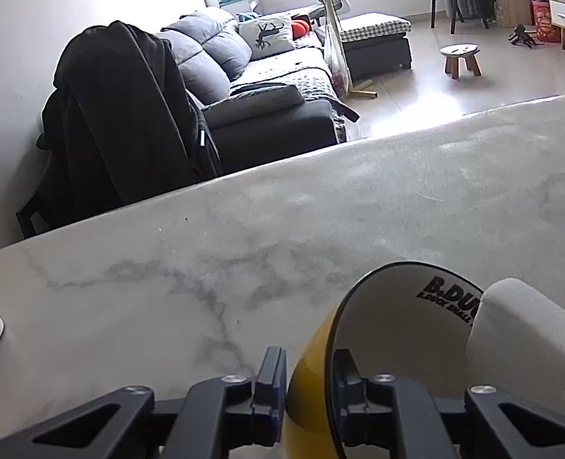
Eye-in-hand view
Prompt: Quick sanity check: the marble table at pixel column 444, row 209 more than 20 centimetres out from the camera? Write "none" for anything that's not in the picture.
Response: Yep

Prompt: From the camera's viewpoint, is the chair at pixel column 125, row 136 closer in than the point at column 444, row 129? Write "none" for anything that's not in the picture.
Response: Nope

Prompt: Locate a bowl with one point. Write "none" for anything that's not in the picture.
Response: column 401, row 350

